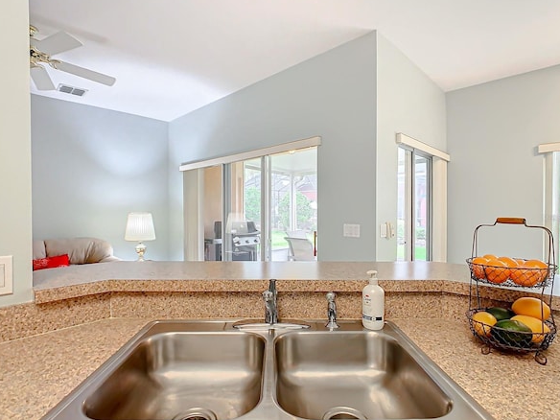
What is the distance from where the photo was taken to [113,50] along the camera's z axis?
9.56 feet

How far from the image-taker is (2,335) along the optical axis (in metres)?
0.83

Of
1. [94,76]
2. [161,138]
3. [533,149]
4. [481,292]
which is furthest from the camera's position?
[161,138]

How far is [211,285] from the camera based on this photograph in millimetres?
1055

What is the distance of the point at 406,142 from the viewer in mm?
2974

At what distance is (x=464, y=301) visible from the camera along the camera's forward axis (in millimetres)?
1049

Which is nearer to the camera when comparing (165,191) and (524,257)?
(524,257)

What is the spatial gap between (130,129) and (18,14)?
14.2 ft

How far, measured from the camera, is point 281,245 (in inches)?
143

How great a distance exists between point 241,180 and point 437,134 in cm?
235

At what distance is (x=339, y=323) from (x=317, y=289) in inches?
5.0

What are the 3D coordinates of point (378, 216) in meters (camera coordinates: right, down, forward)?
(0.80, 0.05, 2.67)

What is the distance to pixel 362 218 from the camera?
107 inches

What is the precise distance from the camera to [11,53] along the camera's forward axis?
2.71 ft

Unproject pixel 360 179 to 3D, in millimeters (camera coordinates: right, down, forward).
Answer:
(674, -253, 2745)

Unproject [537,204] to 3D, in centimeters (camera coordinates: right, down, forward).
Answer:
(260, -5, 333)

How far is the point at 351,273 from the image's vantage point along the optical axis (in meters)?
1.20

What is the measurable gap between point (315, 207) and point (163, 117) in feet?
10.5

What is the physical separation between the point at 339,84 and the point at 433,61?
1.06m

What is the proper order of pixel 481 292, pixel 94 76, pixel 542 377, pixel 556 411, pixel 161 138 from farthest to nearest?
pixel 161 138 → pixel 94 76 → pixel 481 292 → pixel 542 377 → pixel 556 411

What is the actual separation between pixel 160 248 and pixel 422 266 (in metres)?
4.48

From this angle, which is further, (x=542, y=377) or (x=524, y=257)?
(x=524, y=257)
